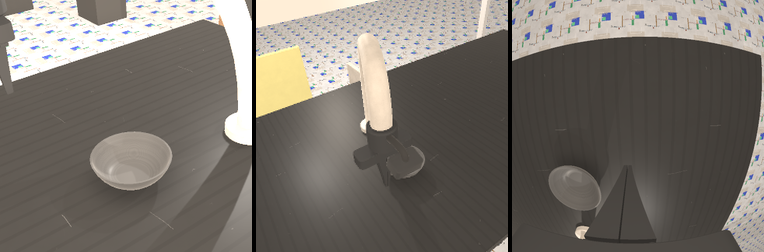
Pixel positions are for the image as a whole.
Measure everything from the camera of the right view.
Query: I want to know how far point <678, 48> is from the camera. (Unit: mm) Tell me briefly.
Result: Close to 268 millimetres.
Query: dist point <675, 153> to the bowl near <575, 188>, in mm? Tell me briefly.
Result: Best guess: 281 millimetres.
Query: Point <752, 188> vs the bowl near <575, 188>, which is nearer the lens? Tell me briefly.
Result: The nearer one is the bowl near <575, 188>.
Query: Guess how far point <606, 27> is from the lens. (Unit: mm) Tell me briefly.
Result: 766 millimetres, roughly.
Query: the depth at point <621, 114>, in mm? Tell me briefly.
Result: I'd estimate 303 millimetres.
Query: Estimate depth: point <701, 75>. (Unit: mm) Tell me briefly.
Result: Estimated at 282 millimetres.
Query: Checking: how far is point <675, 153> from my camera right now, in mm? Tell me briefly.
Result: I'd say 327 millimetres.
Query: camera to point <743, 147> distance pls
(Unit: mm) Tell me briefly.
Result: 329 millimetres or so.
